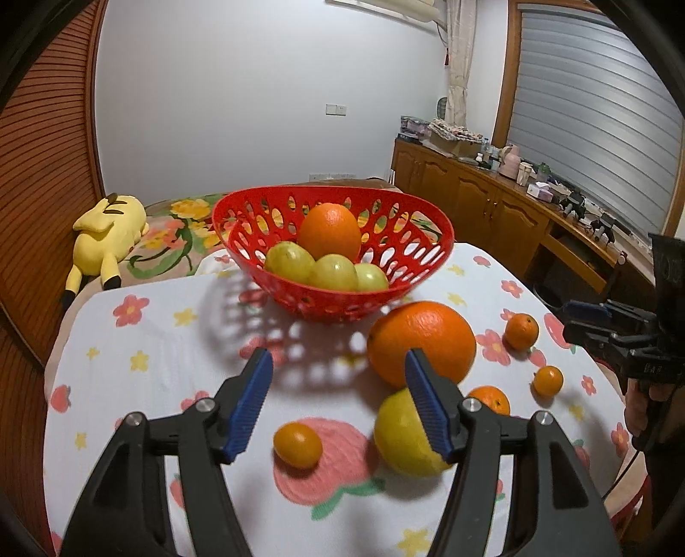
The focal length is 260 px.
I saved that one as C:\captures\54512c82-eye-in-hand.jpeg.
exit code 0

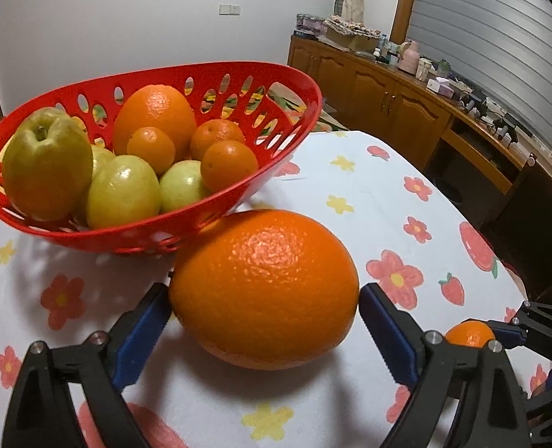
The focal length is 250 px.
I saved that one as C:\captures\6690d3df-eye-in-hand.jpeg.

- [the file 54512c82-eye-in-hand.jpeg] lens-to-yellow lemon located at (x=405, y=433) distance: 14 centimetres.
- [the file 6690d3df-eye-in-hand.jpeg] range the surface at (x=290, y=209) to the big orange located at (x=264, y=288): 14 centimetres.
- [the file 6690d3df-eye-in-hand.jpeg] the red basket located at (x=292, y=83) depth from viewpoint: 17 centimetres.
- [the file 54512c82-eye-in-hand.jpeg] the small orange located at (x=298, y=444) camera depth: 15 centimetres.
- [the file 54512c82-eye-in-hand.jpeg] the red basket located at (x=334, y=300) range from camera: 19 centimetres.
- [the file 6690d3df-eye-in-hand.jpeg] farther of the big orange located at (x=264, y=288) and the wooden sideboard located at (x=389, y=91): The wooden sideboard.
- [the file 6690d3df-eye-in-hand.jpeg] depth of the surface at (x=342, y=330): 10 centimetres.
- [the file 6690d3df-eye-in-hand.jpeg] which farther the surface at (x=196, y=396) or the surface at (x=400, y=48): The surface at (x=400, y=48).
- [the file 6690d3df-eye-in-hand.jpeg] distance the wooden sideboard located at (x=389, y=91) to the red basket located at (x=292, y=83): 141 centimetres.
